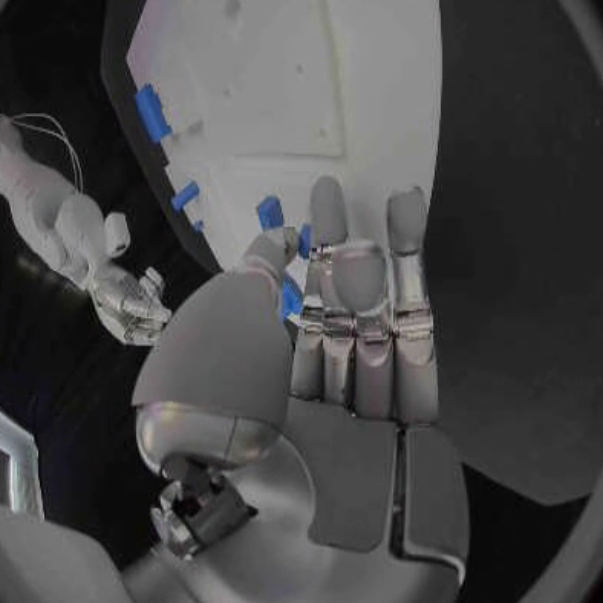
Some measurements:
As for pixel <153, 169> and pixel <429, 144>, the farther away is pixel <153, 169>.
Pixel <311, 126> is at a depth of 0.101 meters.
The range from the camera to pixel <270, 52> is 0.081 meters.
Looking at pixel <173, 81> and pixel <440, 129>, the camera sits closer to pixel <440, 129>.
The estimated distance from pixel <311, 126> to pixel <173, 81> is 0.163 meters.
